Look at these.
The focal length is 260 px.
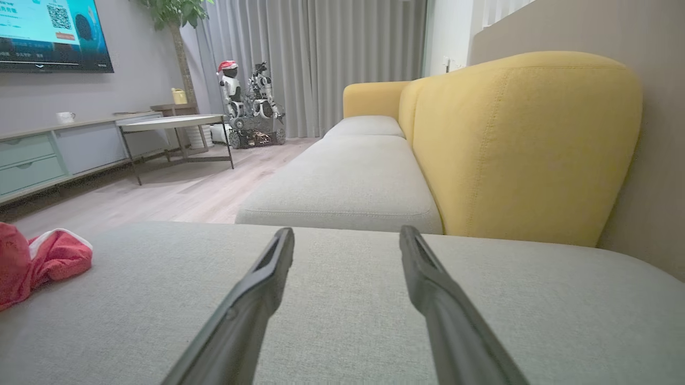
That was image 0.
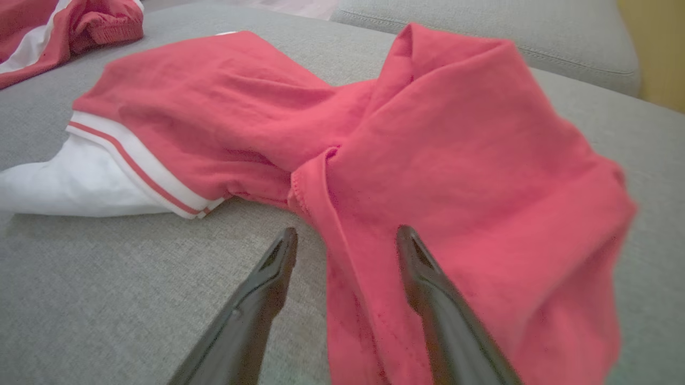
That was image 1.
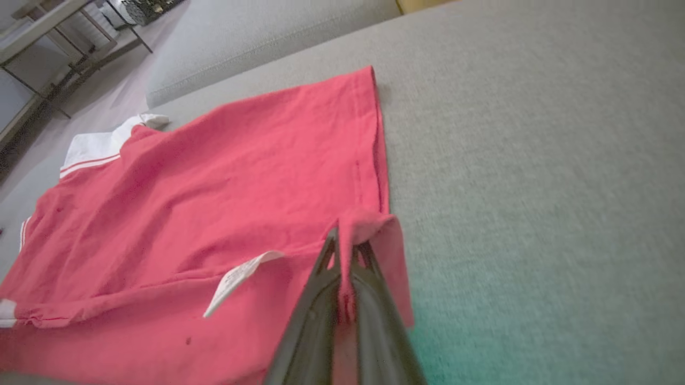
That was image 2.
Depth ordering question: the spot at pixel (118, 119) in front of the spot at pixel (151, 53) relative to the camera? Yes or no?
Yes
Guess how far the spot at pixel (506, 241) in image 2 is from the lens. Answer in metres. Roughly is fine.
0.14
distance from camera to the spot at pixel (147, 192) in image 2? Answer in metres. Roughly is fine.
0.23
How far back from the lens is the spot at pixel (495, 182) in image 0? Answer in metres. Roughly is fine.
0.53
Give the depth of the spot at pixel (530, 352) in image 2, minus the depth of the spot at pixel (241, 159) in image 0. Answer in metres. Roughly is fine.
-2.59
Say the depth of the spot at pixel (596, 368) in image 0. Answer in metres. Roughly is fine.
0.23
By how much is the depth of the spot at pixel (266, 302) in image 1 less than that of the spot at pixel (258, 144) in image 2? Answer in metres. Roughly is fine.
0.14
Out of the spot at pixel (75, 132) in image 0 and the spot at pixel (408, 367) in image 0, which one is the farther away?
spot at pixel (75, 132) in image 0
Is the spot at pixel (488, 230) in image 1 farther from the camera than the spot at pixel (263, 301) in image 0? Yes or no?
Yes
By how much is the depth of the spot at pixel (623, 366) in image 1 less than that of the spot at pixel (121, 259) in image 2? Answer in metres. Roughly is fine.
0.10
